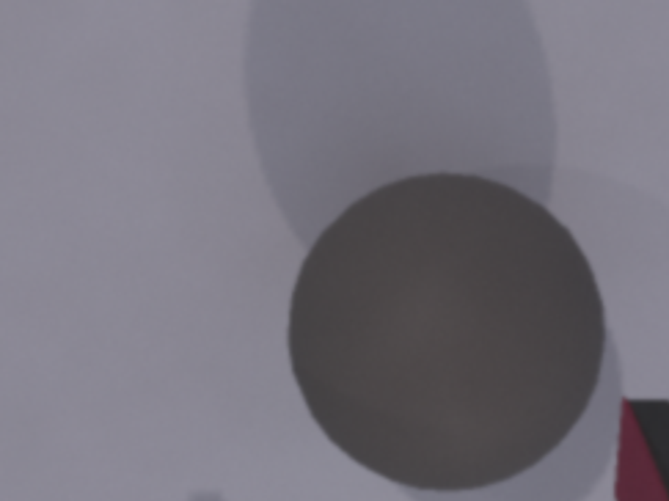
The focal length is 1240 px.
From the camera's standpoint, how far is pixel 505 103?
237mm

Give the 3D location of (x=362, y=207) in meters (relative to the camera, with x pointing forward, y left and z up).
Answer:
(0.214, -0.005, 0.007)

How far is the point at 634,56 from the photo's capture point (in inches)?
9.17

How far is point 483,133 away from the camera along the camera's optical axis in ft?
0.785

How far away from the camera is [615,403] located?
26.0 centimetres

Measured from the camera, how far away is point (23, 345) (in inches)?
10.16

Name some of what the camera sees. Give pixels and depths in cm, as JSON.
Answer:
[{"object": "ball", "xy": [447, 331], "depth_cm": 19.5}]

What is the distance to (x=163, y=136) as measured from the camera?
241mm

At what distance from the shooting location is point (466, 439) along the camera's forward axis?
7.88 inches

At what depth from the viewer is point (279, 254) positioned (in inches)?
9.82
